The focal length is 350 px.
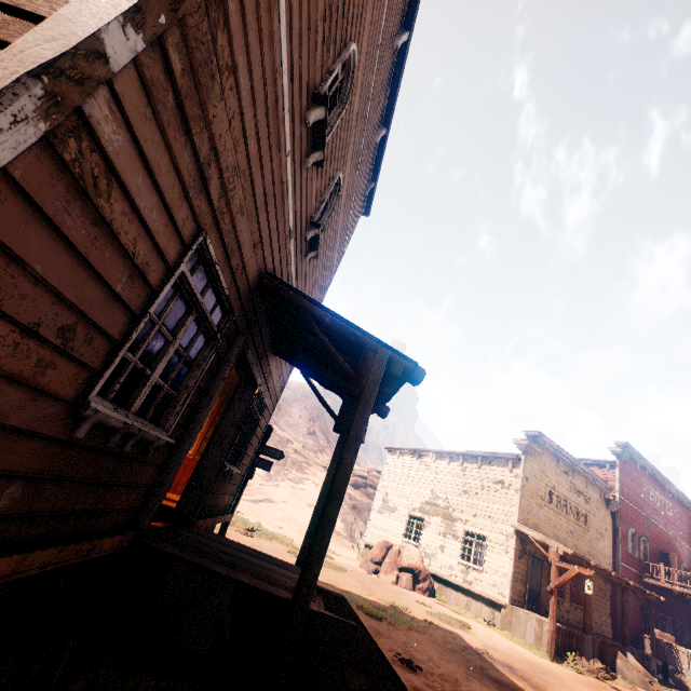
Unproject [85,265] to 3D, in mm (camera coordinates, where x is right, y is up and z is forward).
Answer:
(-1361, 422, 1812)

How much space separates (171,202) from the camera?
2.26 meters

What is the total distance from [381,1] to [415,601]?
17.1 metres

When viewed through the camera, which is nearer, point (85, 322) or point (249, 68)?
point (85, 322)

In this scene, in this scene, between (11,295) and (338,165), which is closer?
(11,295)

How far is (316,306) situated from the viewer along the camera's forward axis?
4.52m

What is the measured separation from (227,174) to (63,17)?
140 cm

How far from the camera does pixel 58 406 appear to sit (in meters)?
1.97

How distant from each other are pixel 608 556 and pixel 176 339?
27.3 m

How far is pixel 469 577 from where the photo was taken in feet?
53.7

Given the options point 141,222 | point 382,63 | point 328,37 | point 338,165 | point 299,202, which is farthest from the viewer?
point 382,63

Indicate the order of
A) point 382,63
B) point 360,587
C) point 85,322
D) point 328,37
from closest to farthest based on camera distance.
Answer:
1. point 85,322
2. point 328,37
3. point 382,63
4. point 360,587

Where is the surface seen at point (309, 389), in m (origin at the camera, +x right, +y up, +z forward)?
(-7.41, -8.95, 70.75)

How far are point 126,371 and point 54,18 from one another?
1943mm

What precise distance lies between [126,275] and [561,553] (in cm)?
1790

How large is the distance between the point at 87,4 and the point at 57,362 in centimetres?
164

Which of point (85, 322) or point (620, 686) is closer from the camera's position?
point (85, 322)

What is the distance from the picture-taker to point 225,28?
86.6 inches

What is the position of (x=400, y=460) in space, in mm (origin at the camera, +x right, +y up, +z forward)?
(3753, -7915, 23781)

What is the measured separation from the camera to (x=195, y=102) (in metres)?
2.17

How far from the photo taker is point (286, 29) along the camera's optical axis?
2910mm

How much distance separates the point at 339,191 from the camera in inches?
274

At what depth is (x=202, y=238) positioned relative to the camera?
8.91 feet
